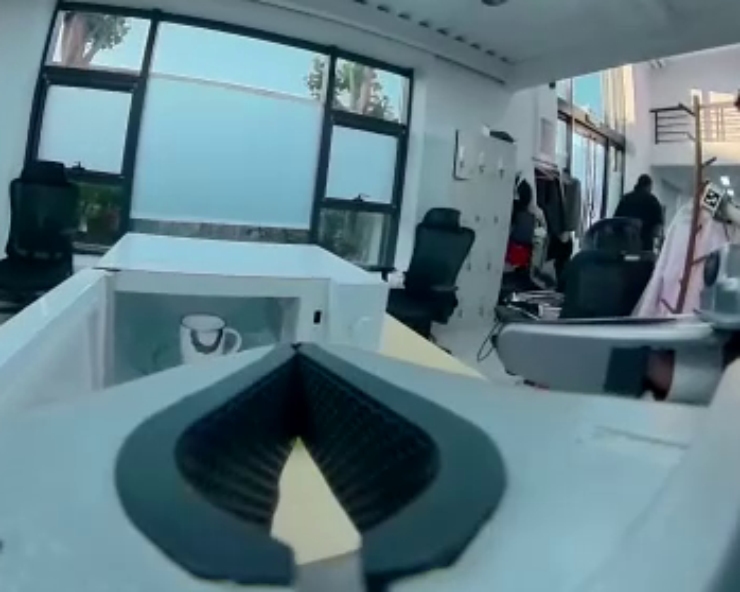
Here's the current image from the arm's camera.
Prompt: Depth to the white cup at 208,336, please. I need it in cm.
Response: 48.4 centimeters

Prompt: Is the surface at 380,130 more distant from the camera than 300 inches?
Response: No

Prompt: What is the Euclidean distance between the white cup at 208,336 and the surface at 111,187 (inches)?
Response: 98.5 inches

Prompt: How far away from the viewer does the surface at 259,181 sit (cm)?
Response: 256.3 centimeters

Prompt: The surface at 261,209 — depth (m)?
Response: 2.659 meters

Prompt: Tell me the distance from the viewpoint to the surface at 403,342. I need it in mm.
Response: 928 millimeters

